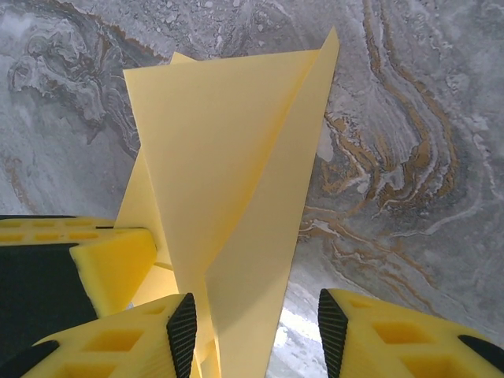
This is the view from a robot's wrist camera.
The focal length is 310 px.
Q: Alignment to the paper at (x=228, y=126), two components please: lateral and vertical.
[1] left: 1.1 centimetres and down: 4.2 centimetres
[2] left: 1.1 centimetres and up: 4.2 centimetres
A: 2
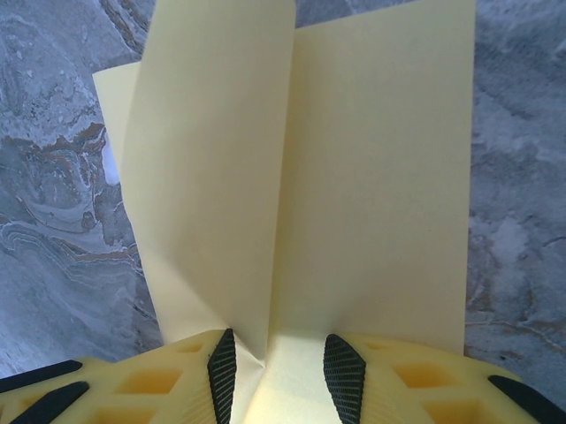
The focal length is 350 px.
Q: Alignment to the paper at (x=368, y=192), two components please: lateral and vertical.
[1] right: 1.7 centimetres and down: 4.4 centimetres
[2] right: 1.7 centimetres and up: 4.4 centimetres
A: 2
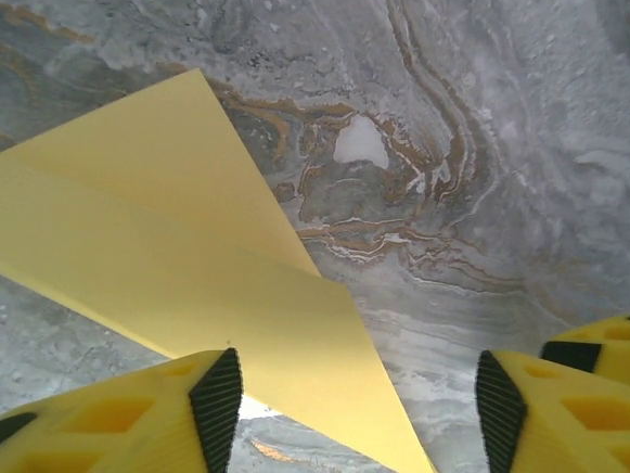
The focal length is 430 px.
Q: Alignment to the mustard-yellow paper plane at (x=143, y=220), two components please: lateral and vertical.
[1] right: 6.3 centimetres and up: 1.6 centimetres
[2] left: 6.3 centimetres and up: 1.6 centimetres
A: 2
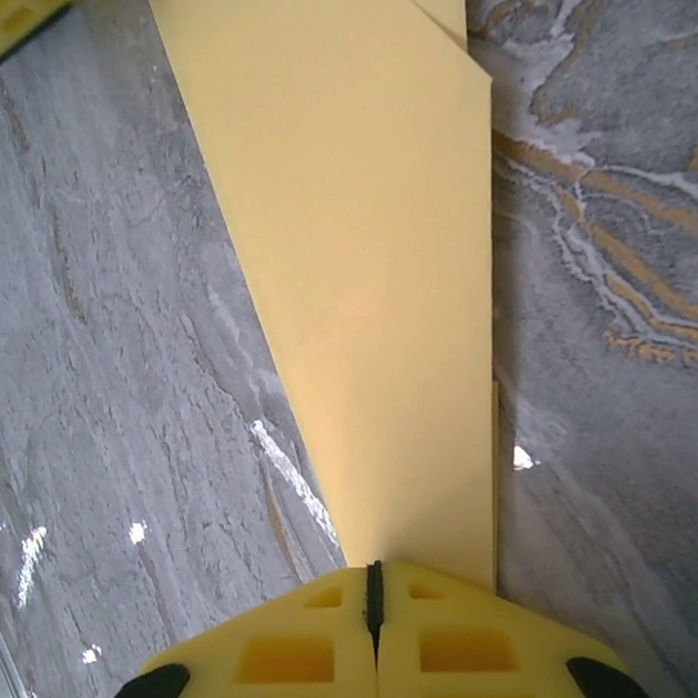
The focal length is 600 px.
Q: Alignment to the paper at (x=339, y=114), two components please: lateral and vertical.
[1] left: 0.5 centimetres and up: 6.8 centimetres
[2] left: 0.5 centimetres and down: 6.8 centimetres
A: 1
